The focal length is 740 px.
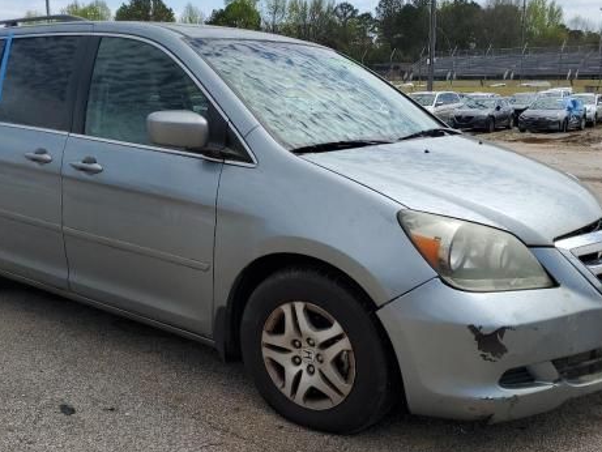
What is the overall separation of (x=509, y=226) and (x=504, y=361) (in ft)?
1.72

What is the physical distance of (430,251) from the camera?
9.04ft

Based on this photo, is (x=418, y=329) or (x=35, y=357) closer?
(x=418, y=329)

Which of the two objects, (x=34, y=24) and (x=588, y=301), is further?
(x=34, y=24)

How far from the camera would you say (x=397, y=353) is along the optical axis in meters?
2.80

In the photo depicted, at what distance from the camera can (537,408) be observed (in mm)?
2805

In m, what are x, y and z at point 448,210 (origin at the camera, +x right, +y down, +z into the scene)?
(0.57, -0.06, 2.86)

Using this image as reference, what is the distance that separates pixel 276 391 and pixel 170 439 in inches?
19.5

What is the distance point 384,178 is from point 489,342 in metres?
0.80

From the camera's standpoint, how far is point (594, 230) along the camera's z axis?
318cm

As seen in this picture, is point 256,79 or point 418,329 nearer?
point 418,329

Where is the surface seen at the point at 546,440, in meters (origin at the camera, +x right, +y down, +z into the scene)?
(1.02, 0.90, 3.06)

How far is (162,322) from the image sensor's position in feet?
11.9

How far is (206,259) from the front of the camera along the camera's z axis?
3.33 m

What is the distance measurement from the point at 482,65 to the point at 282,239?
249 feet

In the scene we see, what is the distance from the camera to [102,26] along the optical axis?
4039mm

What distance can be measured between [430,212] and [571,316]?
2.15 ft

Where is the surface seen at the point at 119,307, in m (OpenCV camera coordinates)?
(-0.95, 0.43, 3.81)

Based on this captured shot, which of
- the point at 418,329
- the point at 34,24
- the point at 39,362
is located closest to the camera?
the point at 418,329

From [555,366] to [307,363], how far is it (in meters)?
0.98

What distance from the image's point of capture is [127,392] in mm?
3536

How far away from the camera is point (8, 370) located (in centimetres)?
378

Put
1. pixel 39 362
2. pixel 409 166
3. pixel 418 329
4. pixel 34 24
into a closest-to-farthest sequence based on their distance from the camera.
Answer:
pixel 418 329
pixel 409 166
pixel 39 362
pixel 34 24
